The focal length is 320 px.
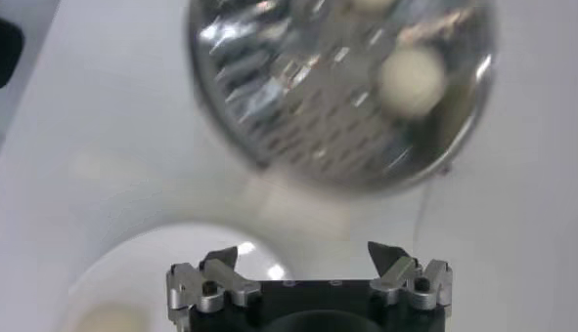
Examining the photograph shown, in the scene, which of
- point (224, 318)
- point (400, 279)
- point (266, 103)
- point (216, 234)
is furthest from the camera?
point (216, 234)

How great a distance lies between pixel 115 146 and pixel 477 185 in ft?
1.79

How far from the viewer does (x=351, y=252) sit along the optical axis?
0.51m

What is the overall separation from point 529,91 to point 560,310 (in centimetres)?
33.4

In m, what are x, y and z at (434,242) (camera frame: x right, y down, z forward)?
(0.242, 0.127, 0.528)

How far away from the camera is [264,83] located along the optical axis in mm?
321

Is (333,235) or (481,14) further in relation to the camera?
(333,235)

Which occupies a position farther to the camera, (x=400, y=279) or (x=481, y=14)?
(x=481, y=14)

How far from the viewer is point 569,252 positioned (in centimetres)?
47.3

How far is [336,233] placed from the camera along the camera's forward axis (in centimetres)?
50.1

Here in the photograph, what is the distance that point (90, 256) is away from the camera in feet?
1.29

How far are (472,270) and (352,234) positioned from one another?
20.1 centimetres

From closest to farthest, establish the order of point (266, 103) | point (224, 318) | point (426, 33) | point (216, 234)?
point (224, 318)
point (266, 103)
point (426, 33)
point (216, 234)

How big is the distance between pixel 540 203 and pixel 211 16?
21.17 inches

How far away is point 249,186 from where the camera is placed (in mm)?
461

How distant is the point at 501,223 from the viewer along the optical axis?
0.51m

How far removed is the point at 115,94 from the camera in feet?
1.35

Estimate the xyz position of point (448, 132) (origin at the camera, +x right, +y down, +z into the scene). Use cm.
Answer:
(16.1, -3.4, 32.4)

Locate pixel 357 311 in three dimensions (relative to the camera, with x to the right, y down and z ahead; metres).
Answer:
(0.031, 0.067, 0.145)

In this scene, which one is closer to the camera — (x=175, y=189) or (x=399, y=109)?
(x=399, y=109)

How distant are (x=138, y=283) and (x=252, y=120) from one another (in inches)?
10.31

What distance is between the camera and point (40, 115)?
1.266 feet

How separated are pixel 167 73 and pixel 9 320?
35.0 cm
